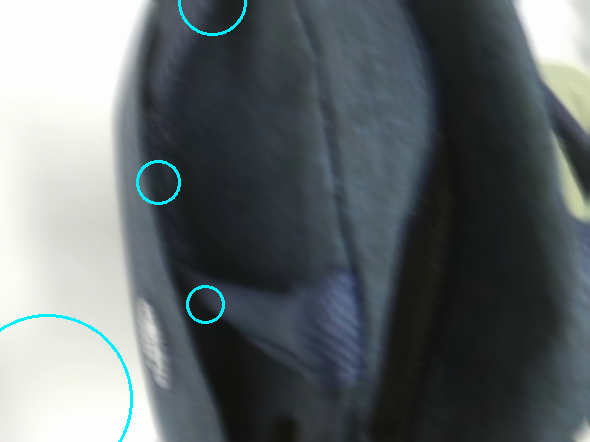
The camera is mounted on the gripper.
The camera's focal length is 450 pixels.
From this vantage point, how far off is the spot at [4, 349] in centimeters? 24.0 centimeters
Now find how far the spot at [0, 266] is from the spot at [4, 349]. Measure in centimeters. 4.4 centimeters
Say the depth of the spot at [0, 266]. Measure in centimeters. 24.6 centimeters
